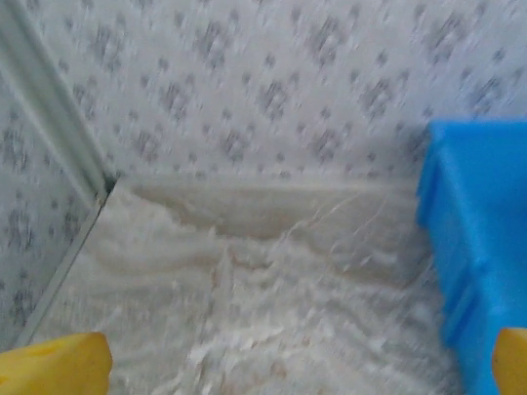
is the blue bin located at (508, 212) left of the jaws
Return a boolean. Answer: false
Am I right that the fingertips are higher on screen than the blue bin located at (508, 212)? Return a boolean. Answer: false
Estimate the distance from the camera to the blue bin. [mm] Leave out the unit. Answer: 422
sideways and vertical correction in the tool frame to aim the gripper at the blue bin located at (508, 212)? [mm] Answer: right: 234, then down: 114
